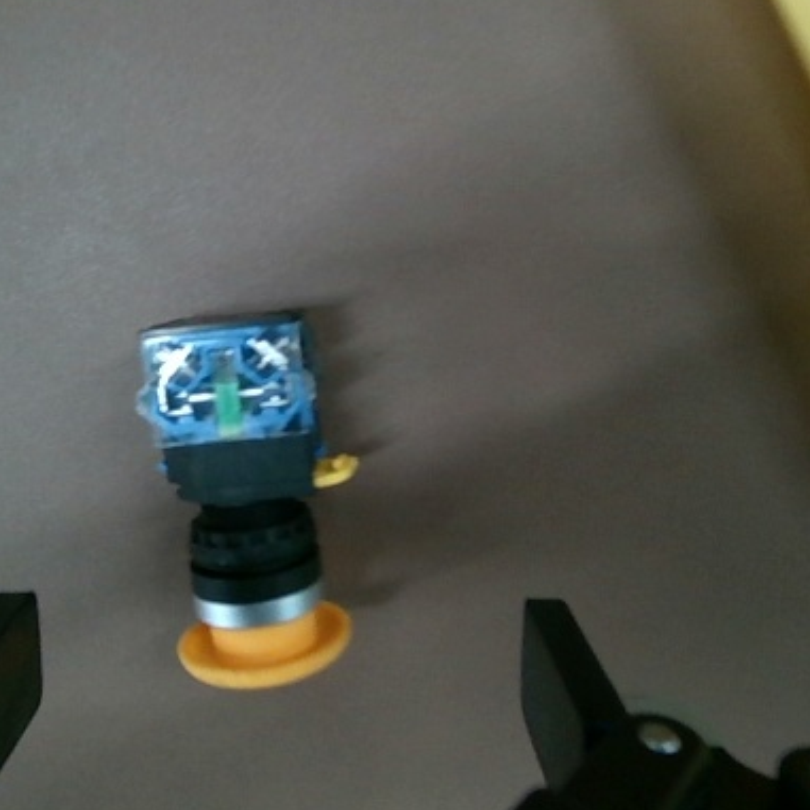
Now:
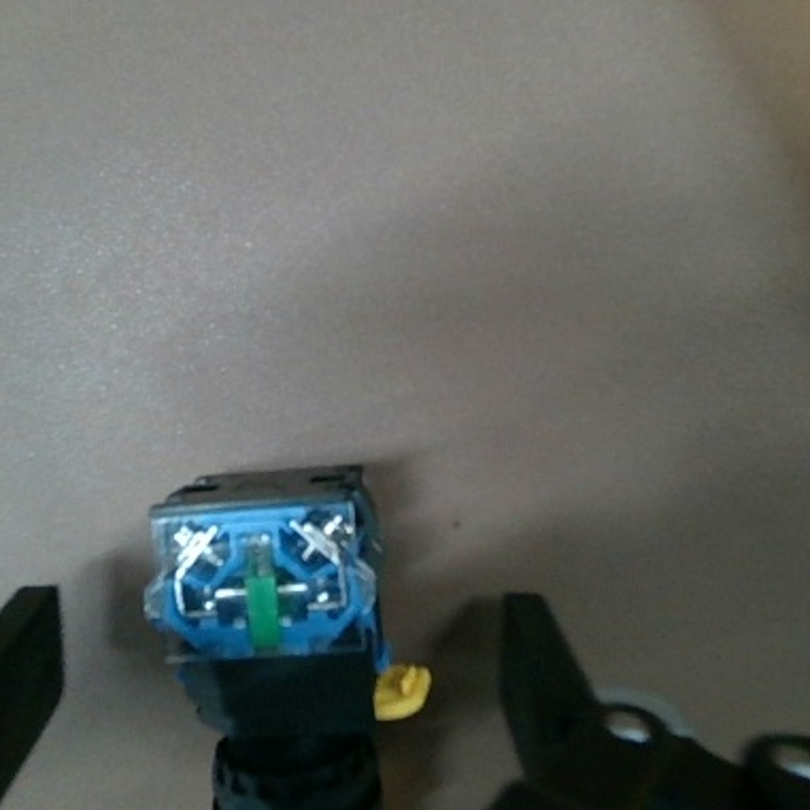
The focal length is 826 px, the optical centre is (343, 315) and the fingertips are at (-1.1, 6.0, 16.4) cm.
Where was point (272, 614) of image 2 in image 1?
[235, 410]
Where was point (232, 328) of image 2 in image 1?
[198, 199]
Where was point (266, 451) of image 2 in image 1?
[226, 299]
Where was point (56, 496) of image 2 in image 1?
[53, 339]
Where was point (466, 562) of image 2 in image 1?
[387, 388]
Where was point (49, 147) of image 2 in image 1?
[41, 47]
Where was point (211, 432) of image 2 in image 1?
[181, 284]
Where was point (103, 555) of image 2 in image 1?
[93, 386]
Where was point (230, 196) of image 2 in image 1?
[195, 91]
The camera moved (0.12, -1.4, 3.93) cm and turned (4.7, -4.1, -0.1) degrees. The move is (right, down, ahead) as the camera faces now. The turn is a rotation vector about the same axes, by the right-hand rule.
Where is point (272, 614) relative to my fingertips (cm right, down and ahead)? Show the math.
Match in image 1: (235, 410)
Lens distortion: small
Without the rotation = (235, 410) rotated by (-4.7, 4.1, 0.1) degrees = (293, 478)
Shift in y = 478 − 614 = -136 px
Pixels from centre = 478 − 315 = 163 px
Depth = (focal length × move down − pixels from centre × move ahead) / shift = (826 × (-1.4) − 163 × 3.93) / (-136) = (-1156.4 − 640.59) / (-136) = -1796.99 / (-136) = 13.2 cm
Right of the camera = (x − centre x) × depth / focal length = (272 − 343) × 13.2 / 826 = -1.1 cm
Down from the camera = (y − centre y) × depth / focal length = (614 − 315) × 13.2 / 826 = 4.8 cm
From the fingertips = (right, down, depth) − fingertips = (-1.1, 4.8, 13.2) − (-1.1, 6.0, 16.4) = (0.0, -1.2, -3.2) cm
Would the fingertips close on that exact spot? maybe
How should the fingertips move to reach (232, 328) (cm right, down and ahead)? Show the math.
Match in image 1: (198, 199)
Lens distortion: small
Without the rotation = (198, 199) rotated by (-4.7, 4.1, 0.1) degrees = (259, 268)
Shift in y = 268 − 328 = -60 px
Pixels from centre = 268 − 315 = -47 px
Depth = (focal length × move down − pixels from centre × move ahead) / shift = (826 × (-1.4) − (-47) × 3.93) / (-60) = (-1156.4 − (-184.71)) / (-60) = -971.69 / (-60) = 16.2 cm
Right of the camera = (x − centre x) × depth / focal length = (232 − 343) × 16.2 / 826 = -2.2 cm
Down from the camera = (y − centre y) × depth / focal length = (328 − 315) × 16.2 / 826 = 0.3 cm
From the fingertips = (right, down, depth) − fingertips = (-2.2, 0.3, 16.2) − (-1.1, 6.0, 16.4) = (-1.1, -5.7, -0.2) cm
Would the fingertips close on that exact spot? no
